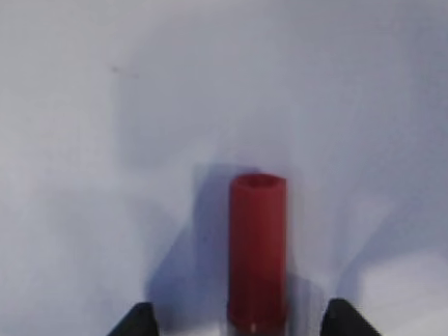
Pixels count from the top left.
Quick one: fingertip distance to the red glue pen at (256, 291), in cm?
It measures 1.4 cm.
